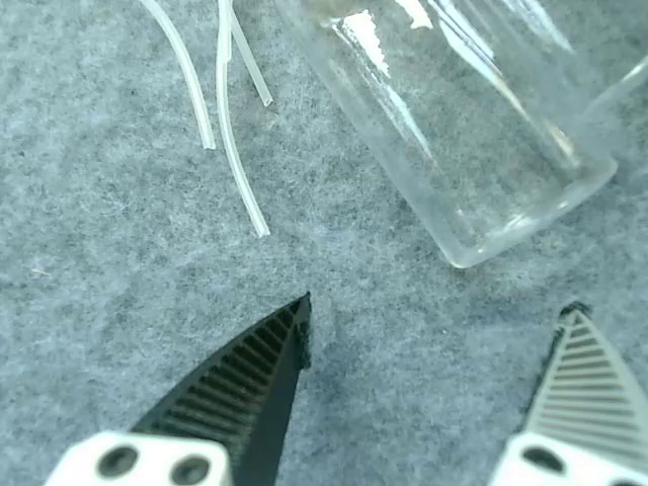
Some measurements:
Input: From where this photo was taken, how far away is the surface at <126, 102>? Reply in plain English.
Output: In this image, the depth of the surface at <126, 102> is roughly 14.5 cm.
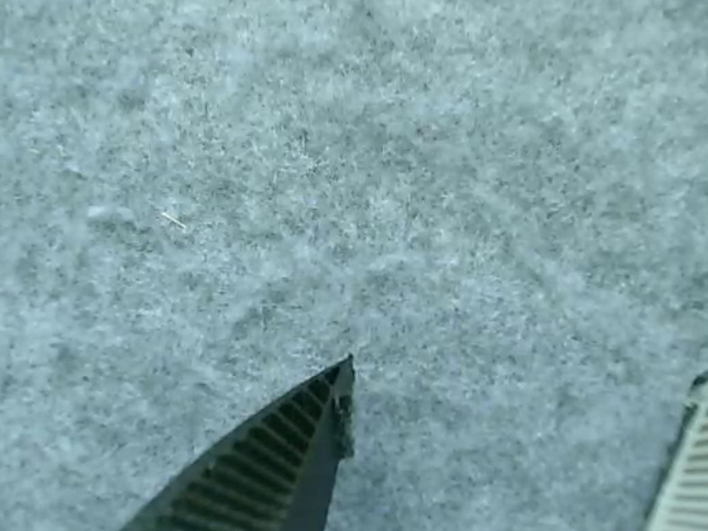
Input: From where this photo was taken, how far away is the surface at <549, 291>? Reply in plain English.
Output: In this image, the depth of the surface at <549, 291> is roughly 13.1 cm.
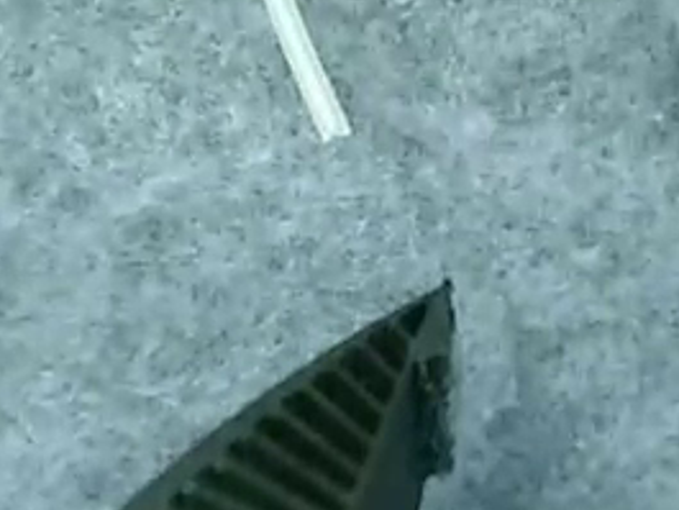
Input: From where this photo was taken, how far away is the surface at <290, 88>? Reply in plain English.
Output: In this image, the depth of the surface at <290, 88> is roughly 13.9 cm.
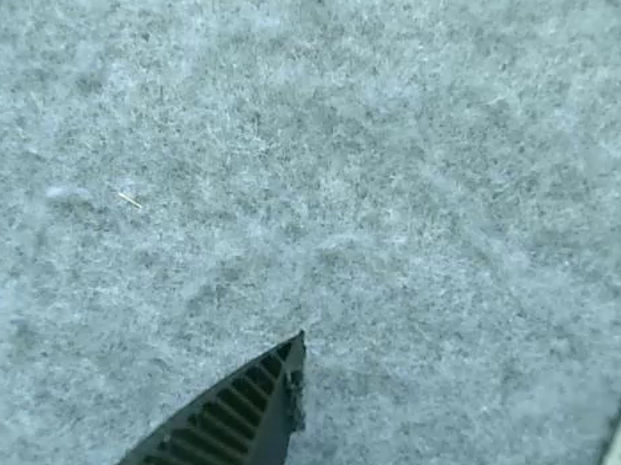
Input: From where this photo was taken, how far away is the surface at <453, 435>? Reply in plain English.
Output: In this image, the depth of the surface at <453, 435> is roughly 12.8 cm.
